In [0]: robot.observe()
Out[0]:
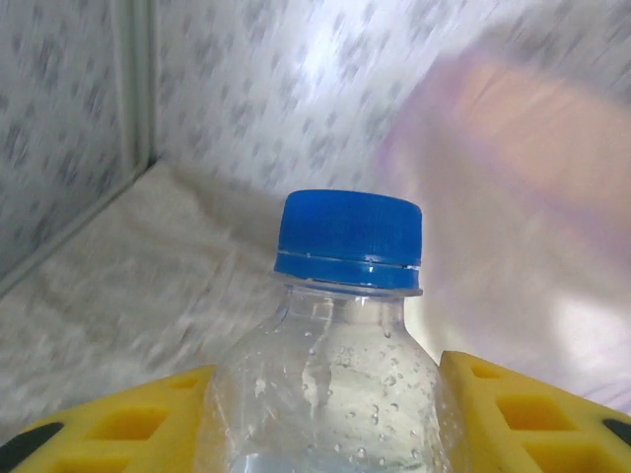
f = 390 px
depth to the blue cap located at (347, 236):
3 inches
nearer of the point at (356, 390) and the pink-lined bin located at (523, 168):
the point at (356, 390)
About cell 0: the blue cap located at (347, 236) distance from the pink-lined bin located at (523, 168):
14 inches
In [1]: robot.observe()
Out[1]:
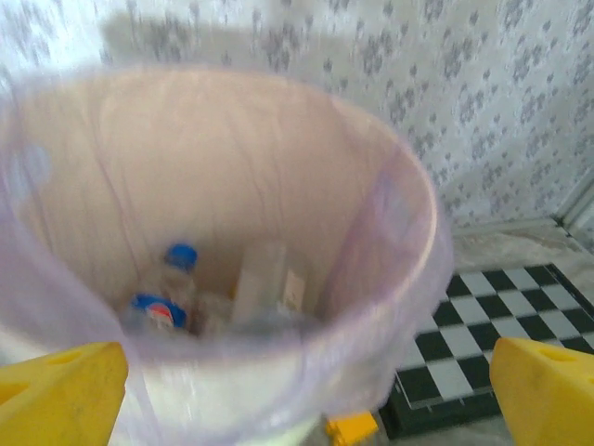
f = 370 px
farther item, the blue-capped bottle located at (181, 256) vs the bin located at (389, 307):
the blue-capped bottle
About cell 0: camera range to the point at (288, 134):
20 inches
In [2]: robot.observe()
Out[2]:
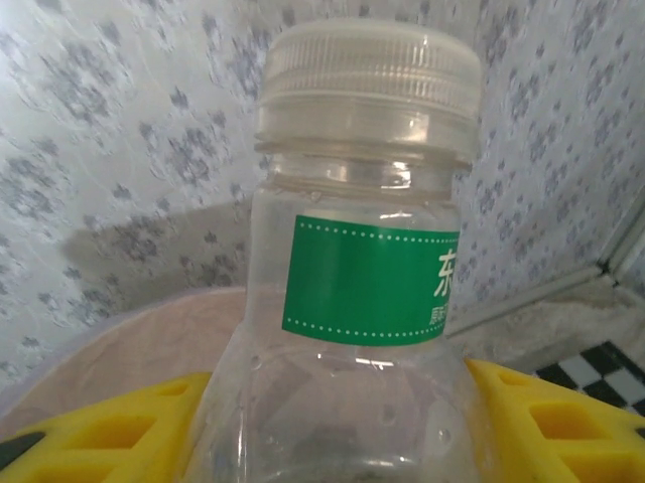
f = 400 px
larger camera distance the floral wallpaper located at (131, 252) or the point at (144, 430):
the floral wallpaper located at (131, 252)
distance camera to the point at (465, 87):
3 inches
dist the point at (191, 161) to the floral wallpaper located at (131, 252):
4 inches
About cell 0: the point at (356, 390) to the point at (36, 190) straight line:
19 inches
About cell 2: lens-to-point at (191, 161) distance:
12 inches
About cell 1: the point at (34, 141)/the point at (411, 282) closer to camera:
the point at (411, 282)
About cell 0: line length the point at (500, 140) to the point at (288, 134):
11 inches
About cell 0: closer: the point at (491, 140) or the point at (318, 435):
the point at (318, 435)
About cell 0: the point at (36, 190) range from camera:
17 inches
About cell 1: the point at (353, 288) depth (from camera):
12 inches
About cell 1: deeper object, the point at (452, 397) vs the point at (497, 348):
the point at (452, 397)
